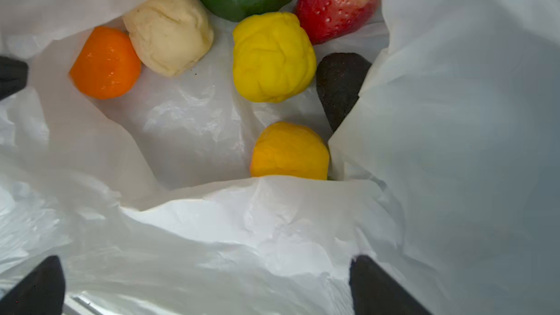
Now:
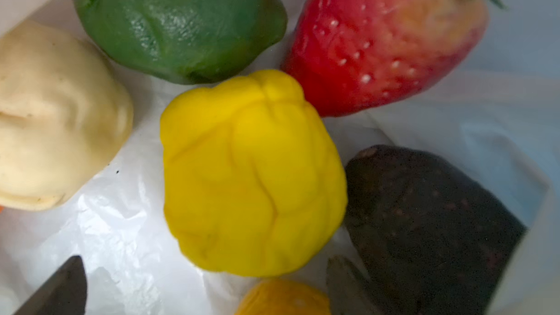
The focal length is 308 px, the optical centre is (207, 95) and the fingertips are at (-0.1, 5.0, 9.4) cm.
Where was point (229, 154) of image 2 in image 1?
[268, 36]
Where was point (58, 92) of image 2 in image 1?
[192, 11]
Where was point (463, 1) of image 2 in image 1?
out of view
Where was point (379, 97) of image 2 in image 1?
[334, 29]
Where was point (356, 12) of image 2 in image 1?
out of view
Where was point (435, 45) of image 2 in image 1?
[354, 3]
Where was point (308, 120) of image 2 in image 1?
[301, 30]
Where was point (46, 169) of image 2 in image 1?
[185, 45]
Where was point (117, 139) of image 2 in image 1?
[209, 43]
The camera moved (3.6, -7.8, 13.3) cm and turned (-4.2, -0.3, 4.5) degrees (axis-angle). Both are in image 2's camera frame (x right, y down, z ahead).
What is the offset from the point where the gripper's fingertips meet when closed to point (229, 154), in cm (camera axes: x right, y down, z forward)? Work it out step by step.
Same point in image 1: (268, 36)
Lens distortion: small, but non-square pixels can throw off triangulation
Estimated depth ≈ 9.6 cm
Right of the camera = (x - centre x) × depth / focal length = (229 - 207) × 9.6 / 308 = 0.7 cm
Down from the camera = (y - centre y) × depth / focal length = (154 - 95) × 9.6 / 308 = 1.8 cm
Offset = (right, down, depth) - fingertips = (0.7, 1.8, 9.6) - (-0.1, 5.0, 9.4) = (0.8, -3.2, 0.2) cm
Between the fingers? no
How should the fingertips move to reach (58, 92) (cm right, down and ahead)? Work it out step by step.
Same point in image 1: (192, 11)
Lens distortion: small
Corrected for the turn = (192, 11) rotated by (4.2, 0.3, -4.5) degrees = (186, -12)
Shift in x = 186 - 58 = 128 px
Pixels from centre = 186 - 207 = -21 px
Depth = (focal length × move right - pixels from centre × move ahead) / shift = (308 × 3.6 - (-21) × 13.3) / 128 = (1108.8 - (-279.3)) / 128 = 1388.1 / 128 = 10.8 cm
Right of the camera = (x - centre x) × depth / focal length = (58 - 207) × 10.8 / 308 = -5.2 cm
Down from the camera = (y - centre y) × depth / focal length = (92 - 95) × 10.8 / 308 = -0.1 cm
Offset = (right, down, depth) - fingertips = (-5.2, -0.1, 10.8) - (-0.1, 5.0, 9.4) = (-5.1, -5.1, 1.4) cm
Between the fingers? no
